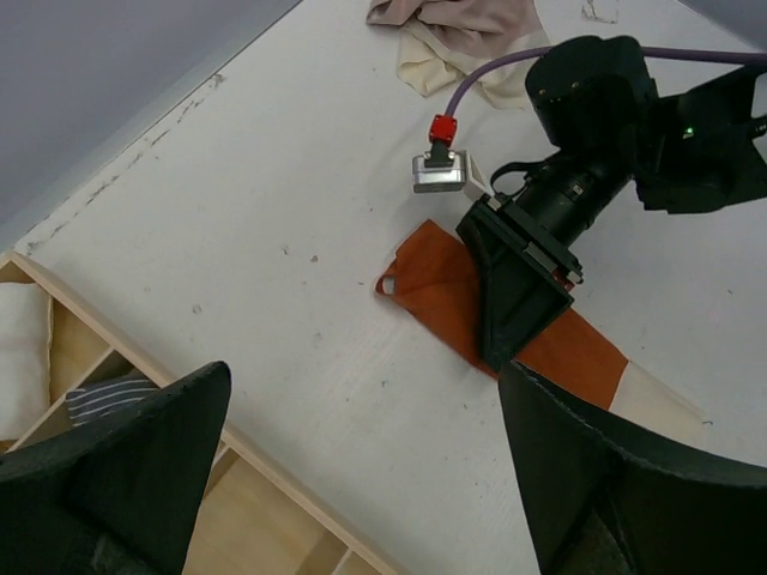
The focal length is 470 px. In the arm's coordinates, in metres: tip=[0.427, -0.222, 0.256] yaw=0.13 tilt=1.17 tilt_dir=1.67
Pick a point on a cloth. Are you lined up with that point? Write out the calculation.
Cloth: pixel (451, 36)
Going straight down, the gripper lands at: (359, 417)
Gap right in the image ≈ 0.087 m
Gap up in the image ≈ 0.371 m
Image right, in the arm's axes = (cos(yaw), sin(yaw)) = (cos(0.13), sin(0.13)) = (0.992, 0.130)
Image up, in the arm's axes = (-sin(yaw), cos(yaw)) = (-0.130, 0.992)
Move = gap right × image right + gap up × image up = 0.087 × (0.992, 0.130) + 0.371 × (-0.130, 0.992) = (0.038, 0.379) m
Target = tip + move = (0.427, -0.222) + (0.038, 0.379) = (0.465, 0.157) m
Distance to move = √(0.038² + 0.379²) = 0.381 m
Lined up (within 0.02 m)? 0.381 ≥ 0.02, so no
